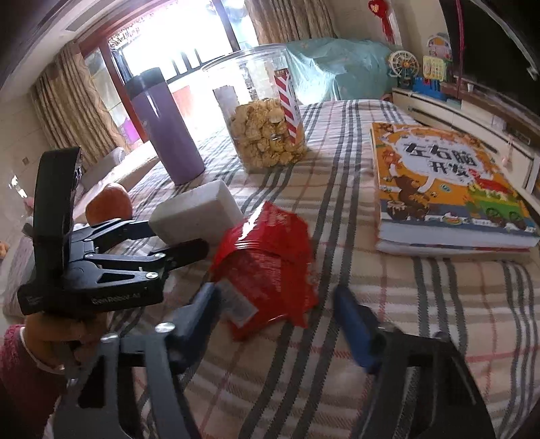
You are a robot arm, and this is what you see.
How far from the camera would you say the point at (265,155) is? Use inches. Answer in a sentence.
The camera is 9.4 inches from the point at (265,155).
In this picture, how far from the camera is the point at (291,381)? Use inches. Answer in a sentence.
That's 3.6 inches.
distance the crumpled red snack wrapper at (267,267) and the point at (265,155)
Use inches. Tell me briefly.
6.8 inches
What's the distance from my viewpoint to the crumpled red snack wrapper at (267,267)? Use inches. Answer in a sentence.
Its depth is about 4.1 inches.
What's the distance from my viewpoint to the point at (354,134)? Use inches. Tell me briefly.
Maybe 10.3 inches.
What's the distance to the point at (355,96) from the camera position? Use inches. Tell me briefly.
Somewhere near 45.9 inches.
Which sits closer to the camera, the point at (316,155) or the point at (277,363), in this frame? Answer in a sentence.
The point at (277,363) is closer.
